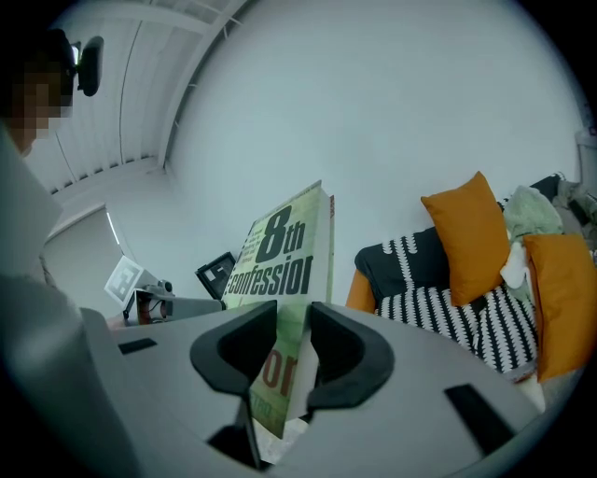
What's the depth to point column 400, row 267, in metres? Roughly 0.686m.
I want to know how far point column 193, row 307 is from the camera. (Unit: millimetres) 153mm, roughly.
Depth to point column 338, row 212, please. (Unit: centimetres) Roughly 79.7cm from the viewpoint.
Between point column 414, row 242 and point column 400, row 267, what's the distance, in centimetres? Around 16.0cm, point to point.
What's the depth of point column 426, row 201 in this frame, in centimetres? About 54.2cm from the camera.
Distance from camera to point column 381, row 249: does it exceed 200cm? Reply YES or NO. NO
